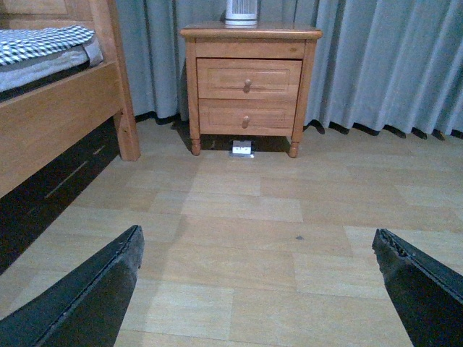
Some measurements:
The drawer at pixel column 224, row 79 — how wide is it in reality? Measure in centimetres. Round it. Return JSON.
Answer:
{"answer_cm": 14}
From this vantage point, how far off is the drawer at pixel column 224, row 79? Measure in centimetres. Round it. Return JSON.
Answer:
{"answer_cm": 107}
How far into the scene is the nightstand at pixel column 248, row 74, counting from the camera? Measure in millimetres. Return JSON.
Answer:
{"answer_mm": 1058}
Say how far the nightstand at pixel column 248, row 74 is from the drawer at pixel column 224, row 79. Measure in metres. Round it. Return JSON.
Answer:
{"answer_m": 0.09}
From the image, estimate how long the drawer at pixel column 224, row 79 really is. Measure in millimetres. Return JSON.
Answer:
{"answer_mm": 374}
